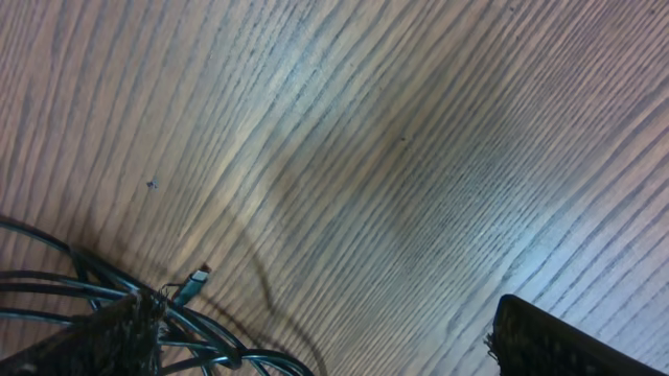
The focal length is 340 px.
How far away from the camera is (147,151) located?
0.20 meters

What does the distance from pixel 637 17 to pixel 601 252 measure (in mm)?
119

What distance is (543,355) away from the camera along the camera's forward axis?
75mm

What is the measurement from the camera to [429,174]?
18.4 cm

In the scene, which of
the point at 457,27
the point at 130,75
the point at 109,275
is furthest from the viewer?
the point at 109,275

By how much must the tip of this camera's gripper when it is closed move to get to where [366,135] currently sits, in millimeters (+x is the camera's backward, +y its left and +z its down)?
(-88, -19, -62)

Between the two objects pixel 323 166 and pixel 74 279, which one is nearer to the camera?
pixel 323 166

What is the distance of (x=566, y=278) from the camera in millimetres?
191

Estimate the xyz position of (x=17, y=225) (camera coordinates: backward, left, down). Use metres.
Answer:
(-0.217, 0.203, 0.025)

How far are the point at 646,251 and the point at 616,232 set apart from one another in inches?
0.78

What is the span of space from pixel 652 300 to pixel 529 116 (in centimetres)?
12.9

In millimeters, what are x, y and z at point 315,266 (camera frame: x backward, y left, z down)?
(-205, 10, 49)

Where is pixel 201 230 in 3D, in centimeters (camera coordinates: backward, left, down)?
(-20.6, 7.9, 2.7)

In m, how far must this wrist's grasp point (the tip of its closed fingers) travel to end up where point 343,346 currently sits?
0.14

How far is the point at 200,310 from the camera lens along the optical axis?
0.723 ft

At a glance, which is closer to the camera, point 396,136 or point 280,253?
point 396,136

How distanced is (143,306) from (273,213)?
0.384ft

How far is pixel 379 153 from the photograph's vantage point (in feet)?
0.60

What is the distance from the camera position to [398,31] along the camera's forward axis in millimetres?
169

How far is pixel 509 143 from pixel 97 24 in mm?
229

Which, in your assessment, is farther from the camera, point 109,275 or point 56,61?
point 109,275

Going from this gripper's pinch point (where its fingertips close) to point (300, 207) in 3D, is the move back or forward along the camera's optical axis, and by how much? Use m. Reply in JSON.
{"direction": "forward", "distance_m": 0.101}

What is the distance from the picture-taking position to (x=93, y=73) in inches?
7.41

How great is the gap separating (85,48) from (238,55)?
8.7 centimetres

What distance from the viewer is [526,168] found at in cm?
17.9

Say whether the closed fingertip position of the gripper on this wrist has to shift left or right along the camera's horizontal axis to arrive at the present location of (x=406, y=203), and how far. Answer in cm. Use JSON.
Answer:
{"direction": "right", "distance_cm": 4.2}

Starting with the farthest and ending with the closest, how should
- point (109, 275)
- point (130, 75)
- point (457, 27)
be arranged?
point (109, 275)
point (130, 75)
point (457, 27)
